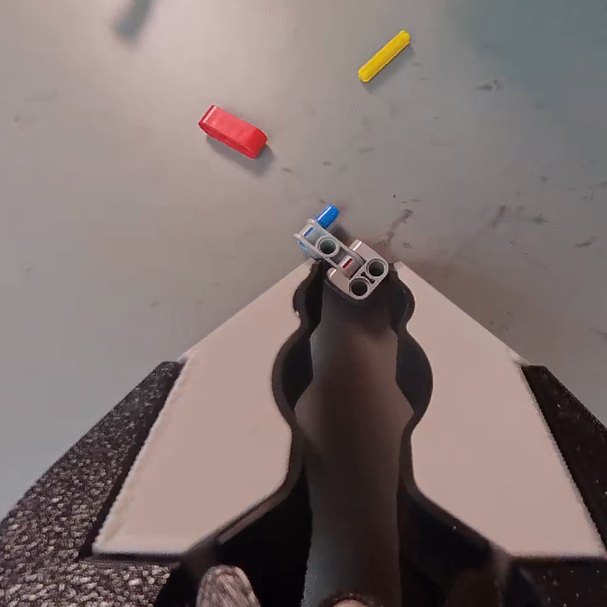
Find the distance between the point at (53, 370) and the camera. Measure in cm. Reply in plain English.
The z-distance from the camera to the point at (53, 370) is 16.3 centimeters.

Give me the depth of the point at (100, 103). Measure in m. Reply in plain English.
From where the picture was taken, the point at (100, 103) is about 0.187 meters away.

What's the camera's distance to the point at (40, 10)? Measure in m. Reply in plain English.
In camera coordinates, the point at (40, 10) has a depth of 0.202 meters.

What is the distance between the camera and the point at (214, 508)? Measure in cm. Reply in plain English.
In camera coordinates, the point at (214, 508) has a depth of 6.9 centimeters.

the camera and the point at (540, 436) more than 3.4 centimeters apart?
yep

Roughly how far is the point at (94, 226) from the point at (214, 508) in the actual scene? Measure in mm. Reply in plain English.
The actual distance between the point at (94, 226) and the point at (214, 508) is close to 131 millimeters.

